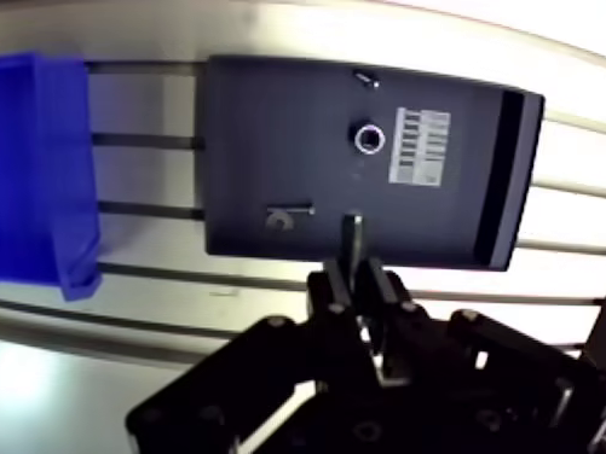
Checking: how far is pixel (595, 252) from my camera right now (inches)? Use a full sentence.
Along the camera's viewing axis, pixel (595, 252) is 13.6 inches out.
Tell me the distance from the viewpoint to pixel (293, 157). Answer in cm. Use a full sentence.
Seen from the camera, pixel (293, 157) lies at a depth of 29.3 centimetres.
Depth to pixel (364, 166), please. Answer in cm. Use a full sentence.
Measured from the camera, pixel (364, 166) is 29.8 centimetres away.
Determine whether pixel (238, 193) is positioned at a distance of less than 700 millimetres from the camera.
Yep.
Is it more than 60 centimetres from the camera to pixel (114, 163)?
Nope.
